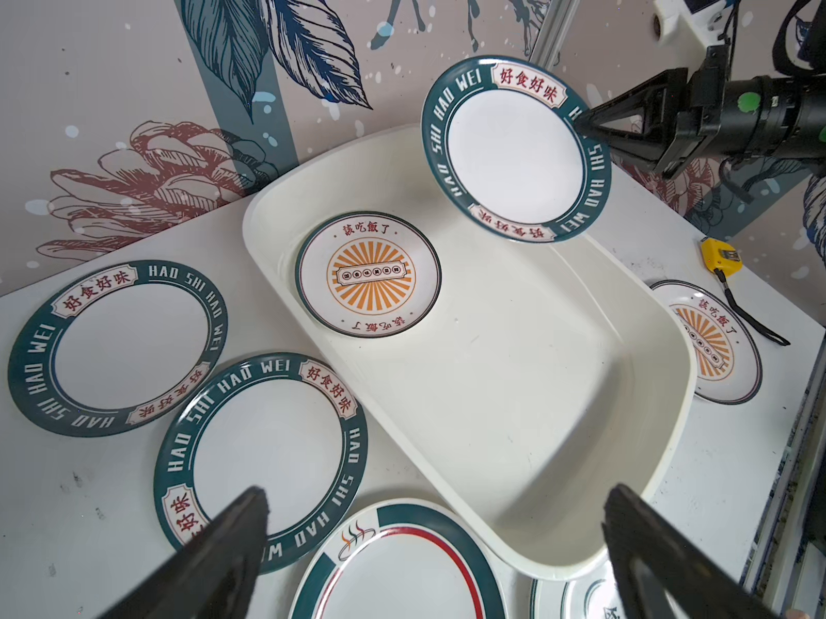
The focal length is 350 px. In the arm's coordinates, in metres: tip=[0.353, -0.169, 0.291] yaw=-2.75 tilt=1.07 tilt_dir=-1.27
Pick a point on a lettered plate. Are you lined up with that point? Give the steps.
Lettered plate: pixel (270, 428)
Where the gripper would land if lowered straight down: (385, 535)
Error right in the image ~ -0.118 m
Error up in the image ~ 0.083 m
Image right, in the arm's axes = (cos(yaw), sin(yaw)) = (cos(-2.75), sin(-2.75)) = (-0.924, -0.382)
Image up, in the arm's axes = (-sin(yaw), cos(yaw)) = (0.382, -0.924)
Move = error right * image right + error up * image up = -0.118 * (-0.924, -0.382) + 0.083 * (0.382, -0.924) = (0.141, -0.032) m
New position = tip + move = (0.353, -0.169) + (0.141, -0.032) = (0.494, -0.201) m
Distance to move = sqrt(0.141**2 + (-0.032)**2) = 0.145 m
Lined up (within 0.02 m)? 0.145 >= 0.02, so no
